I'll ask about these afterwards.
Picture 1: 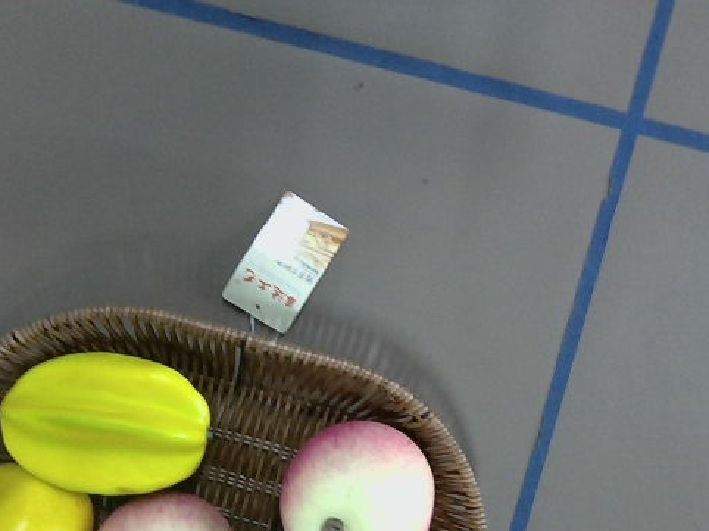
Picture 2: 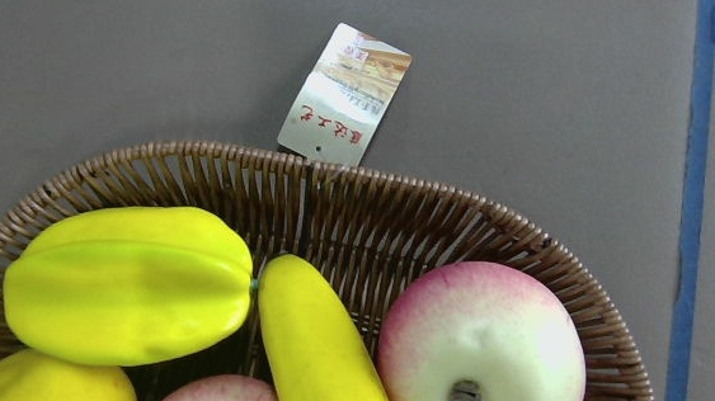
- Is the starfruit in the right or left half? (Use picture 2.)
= left
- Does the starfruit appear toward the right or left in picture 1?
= left
